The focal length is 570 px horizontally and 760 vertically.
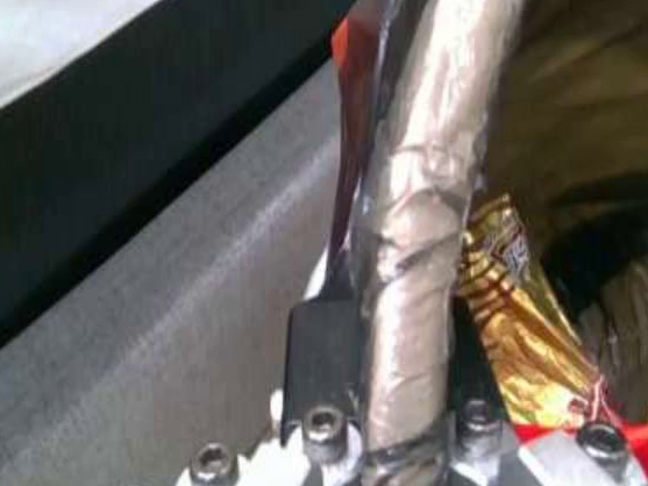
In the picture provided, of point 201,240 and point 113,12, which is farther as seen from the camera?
point 201,240

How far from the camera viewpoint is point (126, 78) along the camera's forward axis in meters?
0.284

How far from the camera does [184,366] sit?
32.6 cm

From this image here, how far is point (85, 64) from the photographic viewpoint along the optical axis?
10.30 inches

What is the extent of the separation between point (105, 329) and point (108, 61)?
102 mm

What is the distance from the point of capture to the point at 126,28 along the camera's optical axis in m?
0.274

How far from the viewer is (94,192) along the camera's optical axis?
29.0cm

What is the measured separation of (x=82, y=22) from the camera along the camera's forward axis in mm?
188

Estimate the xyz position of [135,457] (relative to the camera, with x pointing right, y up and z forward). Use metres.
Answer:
(-0.107, -0.092, 0.318)

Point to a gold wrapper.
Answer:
[507, 308]

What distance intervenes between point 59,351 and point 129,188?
0.074 meters

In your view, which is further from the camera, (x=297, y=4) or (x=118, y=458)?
(x=297, y=4)

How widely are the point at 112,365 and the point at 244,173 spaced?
0.119 meters

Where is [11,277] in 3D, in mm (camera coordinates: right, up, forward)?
(-149, -13, 267)

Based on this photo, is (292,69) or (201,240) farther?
(292,69)

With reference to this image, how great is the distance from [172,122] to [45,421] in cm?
13.5

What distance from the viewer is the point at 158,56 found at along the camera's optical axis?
297 millimetres

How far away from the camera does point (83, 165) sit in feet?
0.915
